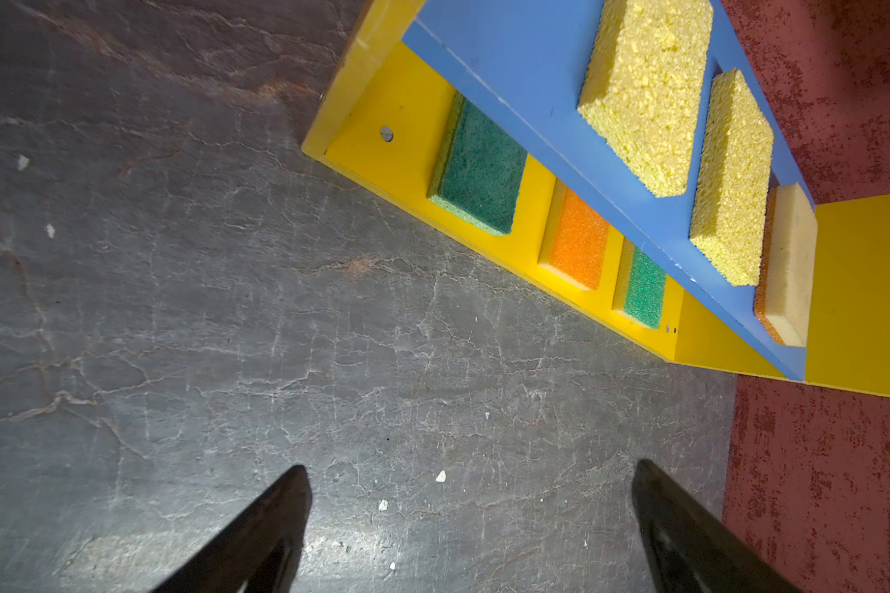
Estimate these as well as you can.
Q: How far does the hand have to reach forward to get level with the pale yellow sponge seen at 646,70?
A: The pale yellow sponge seen at 646,70: 12.4cm.
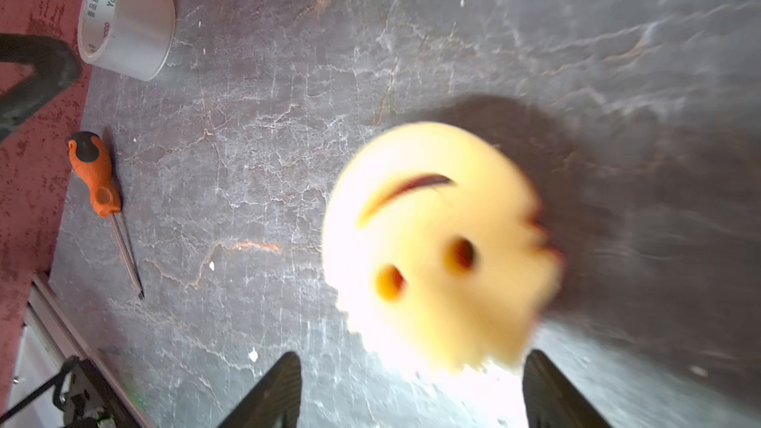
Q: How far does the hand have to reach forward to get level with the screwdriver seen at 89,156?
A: The screwdriver seen at 89,156: 26.3cm.
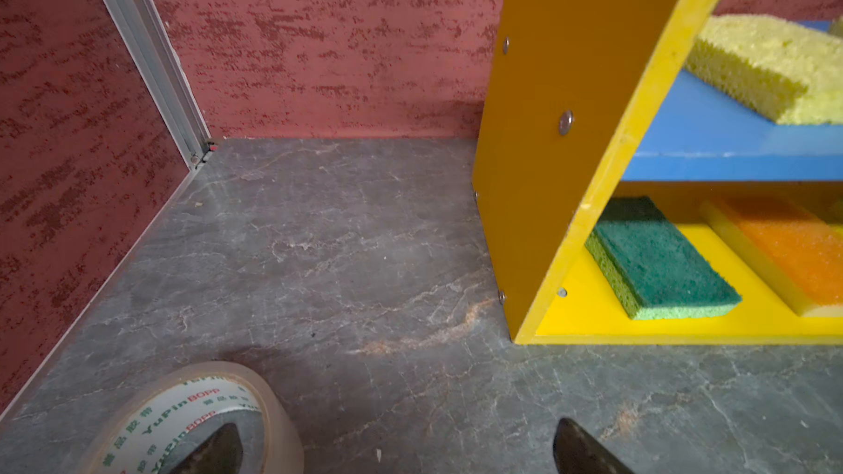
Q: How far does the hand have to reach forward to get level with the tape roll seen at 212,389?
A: The tape roll seen at 212,389: 7.1cm.
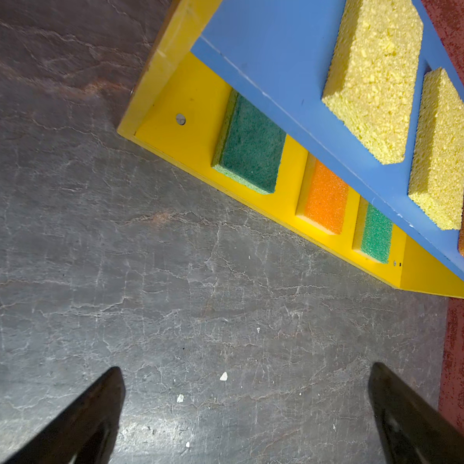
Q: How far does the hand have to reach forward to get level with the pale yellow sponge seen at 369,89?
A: The pale yellow sponge seen at 369,89: 11.9cm.
